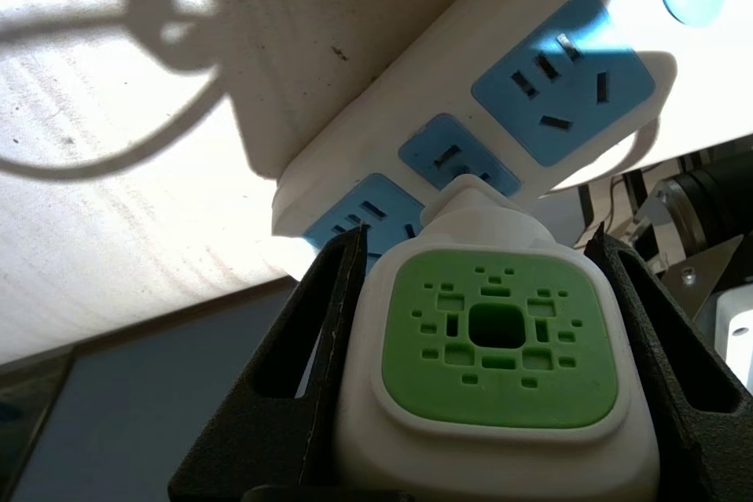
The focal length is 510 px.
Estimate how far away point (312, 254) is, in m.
0.160
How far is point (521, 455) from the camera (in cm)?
6.8
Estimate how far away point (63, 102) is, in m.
0.153
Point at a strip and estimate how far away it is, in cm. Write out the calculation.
Location: (479, 123)
Edges: (272, 212), (589, 46)
Apparent size = sqrt((589 - 272)**2 + (212 - 46)**2) = 358 px
Actual size ~ 10.3 cm
Distance = focal length * actual size / apparent size = 510 * 10.3 / 358 = 14.7 cm
